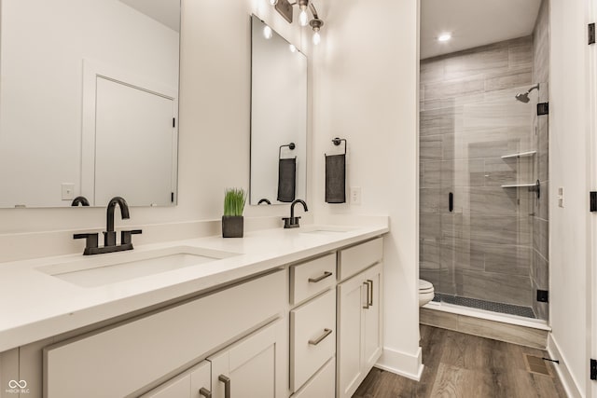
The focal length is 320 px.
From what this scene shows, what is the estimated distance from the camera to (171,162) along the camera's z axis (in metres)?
1.33

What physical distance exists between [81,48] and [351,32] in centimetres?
163

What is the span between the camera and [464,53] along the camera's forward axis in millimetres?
3287

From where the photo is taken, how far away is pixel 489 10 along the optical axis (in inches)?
104

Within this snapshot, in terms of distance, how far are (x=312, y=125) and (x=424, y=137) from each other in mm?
1625

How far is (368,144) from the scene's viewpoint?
2041mm

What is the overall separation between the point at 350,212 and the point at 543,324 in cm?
164

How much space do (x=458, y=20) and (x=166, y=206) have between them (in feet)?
9.69

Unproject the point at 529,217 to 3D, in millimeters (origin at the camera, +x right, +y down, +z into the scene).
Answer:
(2072, 167, 2828)

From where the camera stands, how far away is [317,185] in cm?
224

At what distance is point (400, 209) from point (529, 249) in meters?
1.78

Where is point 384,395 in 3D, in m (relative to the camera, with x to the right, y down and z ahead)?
(0.46, 1.04, 1.67)

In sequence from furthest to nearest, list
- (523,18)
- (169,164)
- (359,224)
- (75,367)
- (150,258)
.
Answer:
(523,18)
(359,224)
(169,164)
(150,258)
(75,367)

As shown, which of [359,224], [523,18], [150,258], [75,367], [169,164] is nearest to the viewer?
[75,367]

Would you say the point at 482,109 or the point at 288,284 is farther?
the point at 482,109

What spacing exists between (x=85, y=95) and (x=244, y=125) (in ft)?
2.56

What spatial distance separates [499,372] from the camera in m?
1.90

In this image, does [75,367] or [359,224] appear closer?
[75,367]

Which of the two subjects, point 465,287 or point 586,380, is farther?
point 465,287

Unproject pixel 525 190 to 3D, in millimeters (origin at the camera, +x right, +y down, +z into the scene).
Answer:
(2037, -75, 2826)

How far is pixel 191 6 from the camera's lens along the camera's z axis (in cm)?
141

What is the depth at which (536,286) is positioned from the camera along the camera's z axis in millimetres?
2615

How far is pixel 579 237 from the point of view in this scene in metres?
1.56
